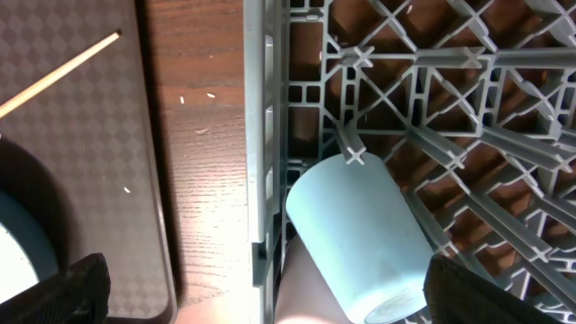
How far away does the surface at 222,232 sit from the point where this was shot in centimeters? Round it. About 31 centimeters.
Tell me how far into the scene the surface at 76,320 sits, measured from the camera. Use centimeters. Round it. About 8 centimeters.
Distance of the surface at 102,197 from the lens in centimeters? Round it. About 30 centimeters.
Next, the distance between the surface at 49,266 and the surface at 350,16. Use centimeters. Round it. About 35 centimeters.
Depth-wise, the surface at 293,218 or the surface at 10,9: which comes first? The surface at 293,218.
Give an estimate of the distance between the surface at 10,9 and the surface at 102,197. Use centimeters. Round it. About 18 centimeters.
